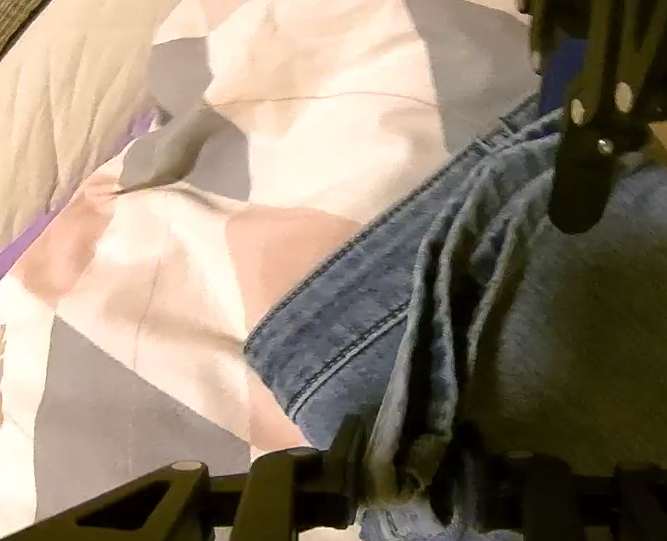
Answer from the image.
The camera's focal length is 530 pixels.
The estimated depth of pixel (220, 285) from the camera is 24.8 centimeters.
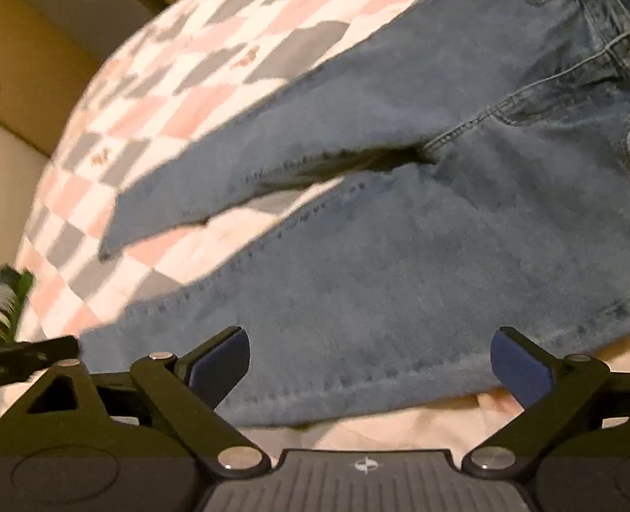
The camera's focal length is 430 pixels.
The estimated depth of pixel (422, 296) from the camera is 33.4 centimeters.
